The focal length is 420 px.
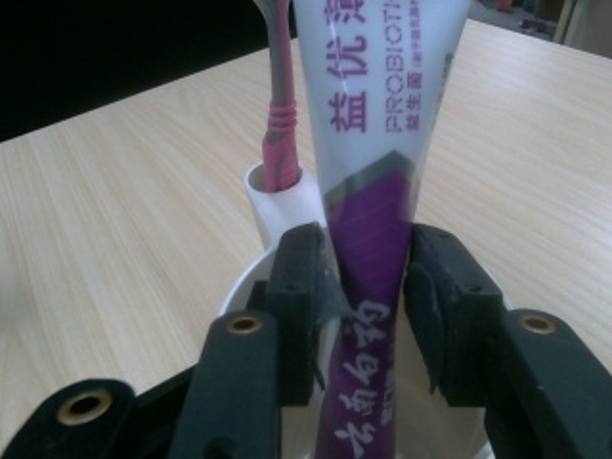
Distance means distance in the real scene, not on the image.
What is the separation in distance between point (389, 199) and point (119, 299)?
208 millimetres

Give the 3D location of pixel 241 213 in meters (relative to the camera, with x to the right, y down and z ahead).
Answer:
(-0.043, -0.011, 0.284)

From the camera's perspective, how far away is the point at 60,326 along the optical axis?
9.23 inches

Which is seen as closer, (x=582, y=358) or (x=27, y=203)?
(x=582, y=358)

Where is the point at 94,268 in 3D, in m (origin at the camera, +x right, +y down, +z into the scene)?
(-0.130, 0.024, 0.262)

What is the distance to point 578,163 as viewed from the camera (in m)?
0.28

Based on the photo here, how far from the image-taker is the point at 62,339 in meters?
0.23

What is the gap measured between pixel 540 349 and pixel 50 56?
0.49m

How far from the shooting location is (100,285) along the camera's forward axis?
9.91 inches

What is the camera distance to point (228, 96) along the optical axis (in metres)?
0.41

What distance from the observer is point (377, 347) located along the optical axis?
88mm

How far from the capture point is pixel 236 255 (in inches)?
10.15

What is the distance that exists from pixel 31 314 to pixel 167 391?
22.1 cm

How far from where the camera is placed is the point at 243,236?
10.58 inches

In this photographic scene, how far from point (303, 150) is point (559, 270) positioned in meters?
0.20

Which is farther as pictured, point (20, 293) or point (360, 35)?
point (20, 293)

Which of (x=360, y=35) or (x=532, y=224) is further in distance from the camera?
(x=532, y=224)

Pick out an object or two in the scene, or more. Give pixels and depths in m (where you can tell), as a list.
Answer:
- slim white holder (280, 203): 0.136 m
- white cup (240, 287)
